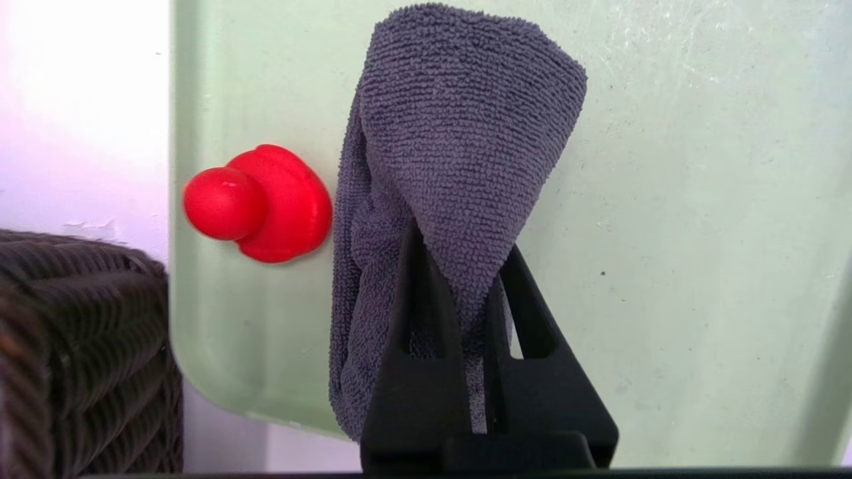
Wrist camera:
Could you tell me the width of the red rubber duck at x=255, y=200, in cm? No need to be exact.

5 cm

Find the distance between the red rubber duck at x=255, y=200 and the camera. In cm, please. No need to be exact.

15 cm

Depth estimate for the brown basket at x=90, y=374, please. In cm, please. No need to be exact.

14 cm

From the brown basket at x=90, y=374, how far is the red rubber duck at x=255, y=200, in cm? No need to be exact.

8 cm

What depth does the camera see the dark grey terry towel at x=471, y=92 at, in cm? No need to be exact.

9 cm

